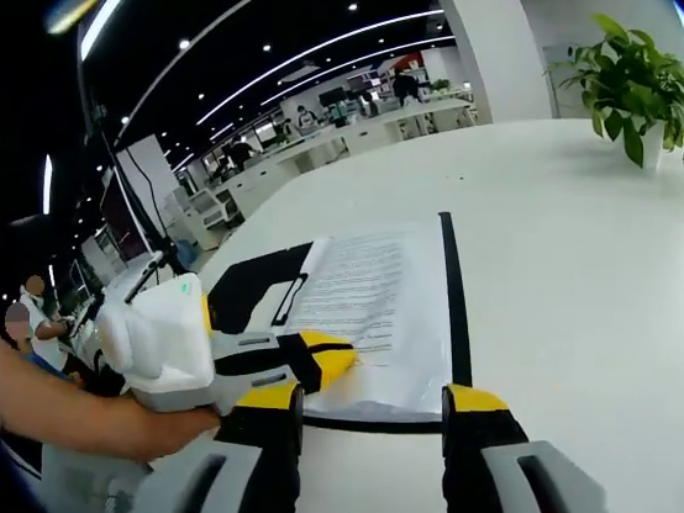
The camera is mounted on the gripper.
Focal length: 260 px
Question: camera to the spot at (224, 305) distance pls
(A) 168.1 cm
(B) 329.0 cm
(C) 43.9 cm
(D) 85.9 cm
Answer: C

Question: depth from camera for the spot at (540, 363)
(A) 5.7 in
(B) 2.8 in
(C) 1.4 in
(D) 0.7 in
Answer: A

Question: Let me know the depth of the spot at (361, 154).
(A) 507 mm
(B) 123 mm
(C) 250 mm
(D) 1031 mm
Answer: D

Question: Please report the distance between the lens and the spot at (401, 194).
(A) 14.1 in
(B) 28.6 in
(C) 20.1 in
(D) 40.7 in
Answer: C

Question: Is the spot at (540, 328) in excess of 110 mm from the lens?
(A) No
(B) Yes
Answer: B

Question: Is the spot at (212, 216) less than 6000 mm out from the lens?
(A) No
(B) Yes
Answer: B

